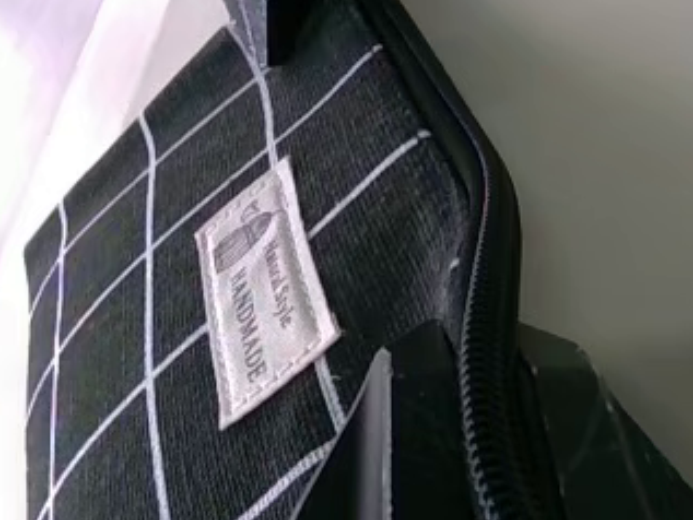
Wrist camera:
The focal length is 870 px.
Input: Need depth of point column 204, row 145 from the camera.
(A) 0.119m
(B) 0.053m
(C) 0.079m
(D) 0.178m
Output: D
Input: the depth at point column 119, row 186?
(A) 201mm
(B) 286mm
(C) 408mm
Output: A
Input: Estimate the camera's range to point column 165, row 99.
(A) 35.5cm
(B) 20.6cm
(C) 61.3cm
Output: B
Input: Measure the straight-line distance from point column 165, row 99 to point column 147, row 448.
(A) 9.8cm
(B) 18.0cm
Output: A
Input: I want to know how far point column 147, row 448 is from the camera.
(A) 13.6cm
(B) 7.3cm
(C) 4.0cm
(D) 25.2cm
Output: A
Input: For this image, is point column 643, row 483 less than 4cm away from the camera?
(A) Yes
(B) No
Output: B
